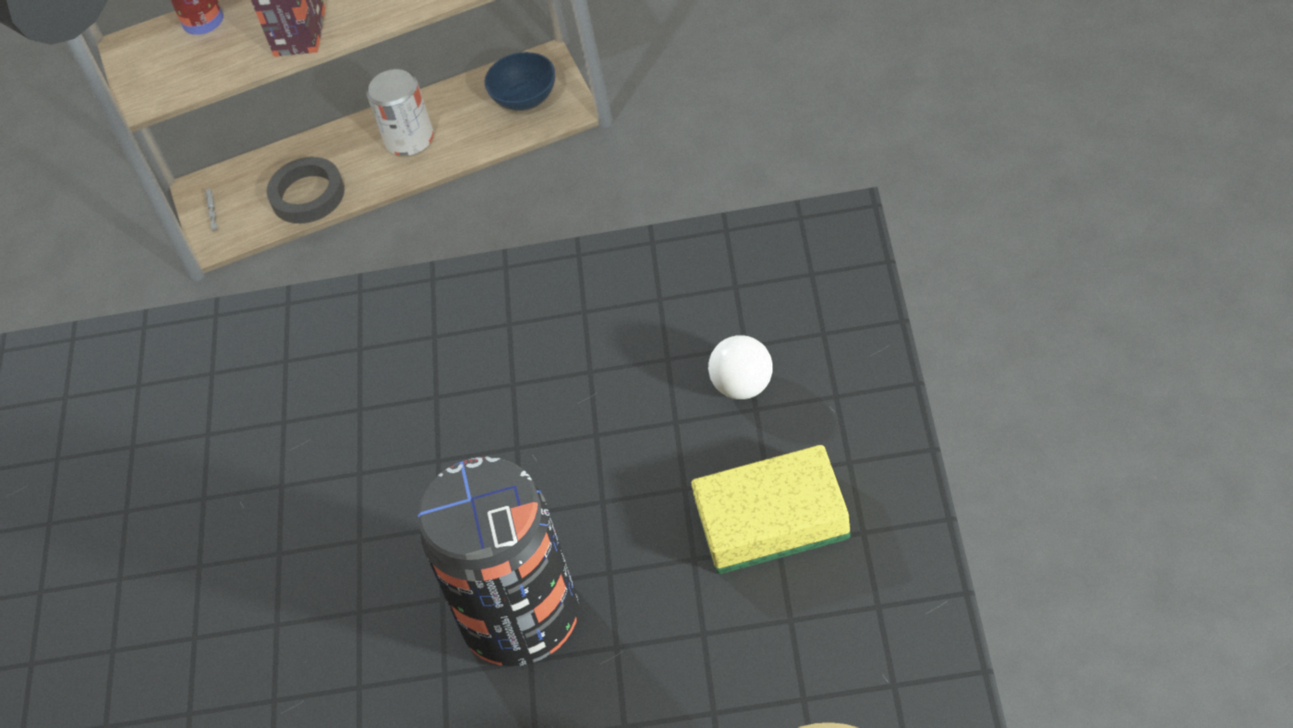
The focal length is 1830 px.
**Question:** Depth of the sponge at (771,509) from the viewer?
Options: 3.7 feet | 0.8 feet | 1.7 feet
**Answer:** 3.7 feet

**Question:** Is the point at (673,198) nearer the camera than the jar at (498,561), or is it the reverse?
Options: the point at (673,198) | the jar at (498,561)
**Answer:** the jar at (498,561)

**Question:** Compare the point at (1194,620) with the point at (330,304): which one is closer to the camera?
Options: the point at (330,304) | the point at (1194,620)
**Answer:** the point at (330,304)

**Question:** What distance is the ball at (740,367) from the camera at?
Options: 1.9 feet | 3.9 feet
**Answer:** 3.9 feet

**Question:** What's the camera's distance to the point at (831,512)?
Options: 3.7 feet | 1.8 feet | 0.4 feet | 0.9 feet
**Answer:** 3.7 feet

**Question:** Say the depth of the point at (1213,415).
Options: 3.4 feet | 7.3 feet
**Answer:** 7.3 feet

**Question:** What is the distance between the camera and the point at (326,103)?
Options: 9.1 feet | 5.2 feet
**Answer:** 9.1 feet

**Question:** the camera and the point at (1292,49) less than 20 feet apart?
Options: No | Yes
**Answer:** Yes

